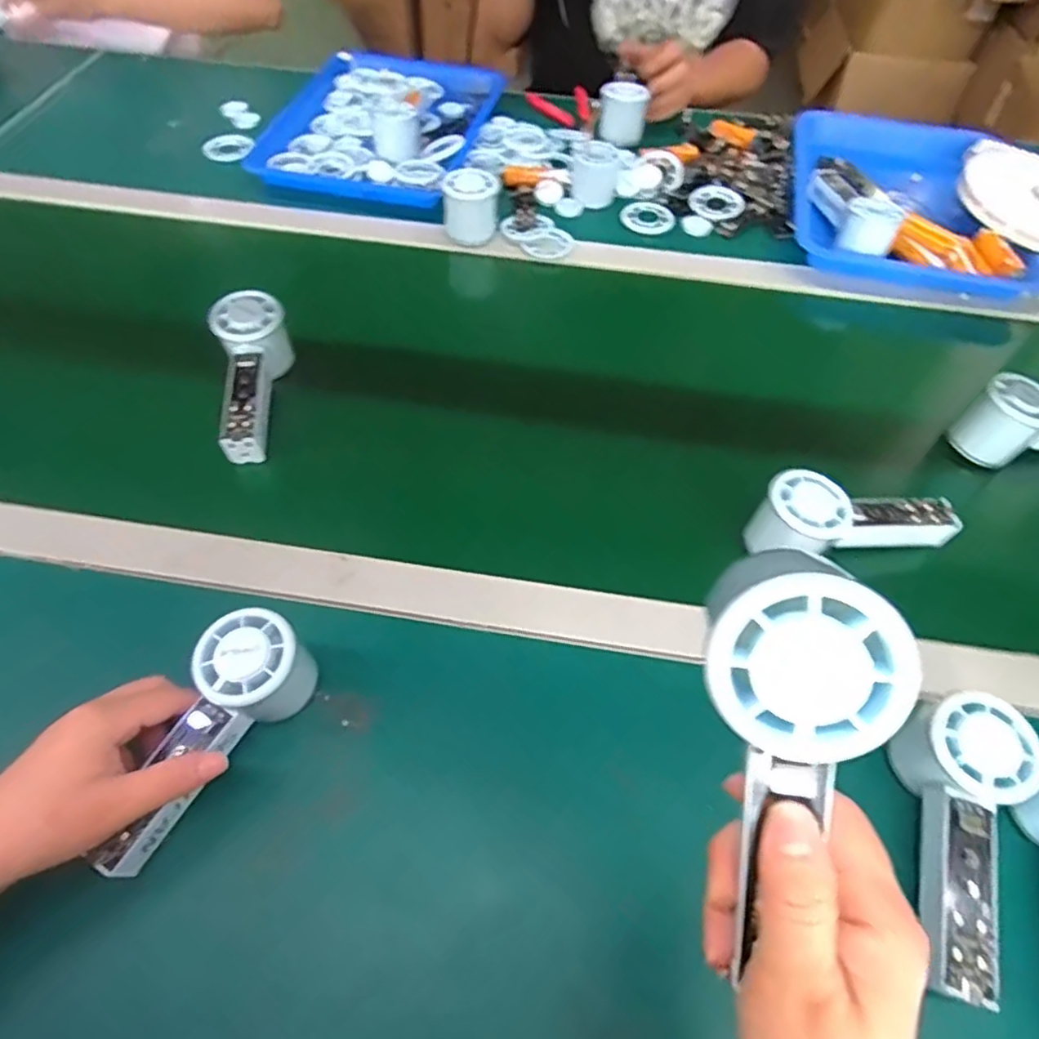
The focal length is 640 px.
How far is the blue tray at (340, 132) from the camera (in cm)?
83.8
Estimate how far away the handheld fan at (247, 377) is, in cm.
55.2
